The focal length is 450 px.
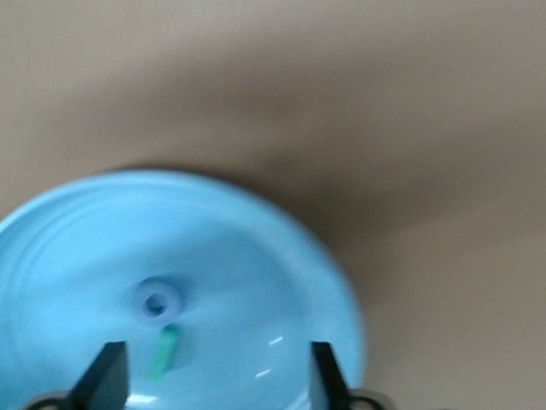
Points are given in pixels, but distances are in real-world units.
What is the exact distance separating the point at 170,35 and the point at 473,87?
0.134m

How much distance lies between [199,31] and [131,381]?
0.188 metres

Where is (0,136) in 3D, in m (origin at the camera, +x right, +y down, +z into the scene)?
(-0.126, -0.032, 0.198)

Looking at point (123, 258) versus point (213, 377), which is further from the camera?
point (213, 377)

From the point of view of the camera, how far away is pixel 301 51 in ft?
0.627

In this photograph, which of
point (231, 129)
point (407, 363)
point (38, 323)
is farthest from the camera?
point (407, 363)

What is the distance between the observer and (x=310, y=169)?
0.694 feet

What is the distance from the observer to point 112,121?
19.8cm

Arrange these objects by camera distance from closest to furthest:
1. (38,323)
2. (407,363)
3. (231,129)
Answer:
(231,129) < (38,323) < (407,363)

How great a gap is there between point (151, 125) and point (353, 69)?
94 mm

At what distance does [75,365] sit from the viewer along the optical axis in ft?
0.783

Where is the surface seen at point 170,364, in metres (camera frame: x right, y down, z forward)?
(-0.056, 0.087, 0.241)

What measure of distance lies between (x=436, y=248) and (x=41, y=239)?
0.636 feet

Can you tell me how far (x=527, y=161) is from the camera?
0.214 meters

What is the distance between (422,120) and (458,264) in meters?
0.079

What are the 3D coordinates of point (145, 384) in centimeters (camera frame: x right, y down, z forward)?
(-7.1, 10.0, 24.6)

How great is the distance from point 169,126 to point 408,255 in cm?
13.4

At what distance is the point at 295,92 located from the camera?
0.648ft

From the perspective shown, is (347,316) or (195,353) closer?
(347,316)

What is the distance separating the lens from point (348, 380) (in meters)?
0.227

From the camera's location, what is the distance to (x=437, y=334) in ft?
0.818

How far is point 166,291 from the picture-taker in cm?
22.4
